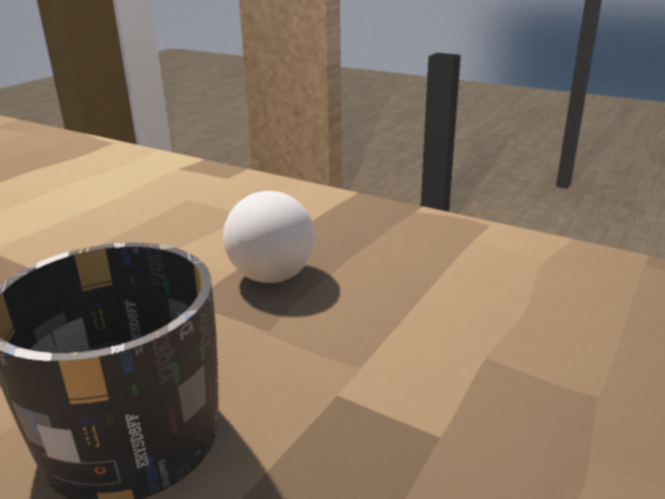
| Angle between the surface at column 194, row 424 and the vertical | 5 degrees |
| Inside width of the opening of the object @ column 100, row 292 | 7.9 centimetres |
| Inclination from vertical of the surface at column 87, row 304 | 2 degrees |
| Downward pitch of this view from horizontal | 28 degrees |
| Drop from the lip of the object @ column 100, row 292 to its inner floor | 7.1 centimetres |
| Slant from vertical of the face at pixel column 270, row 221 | 44 degrees |
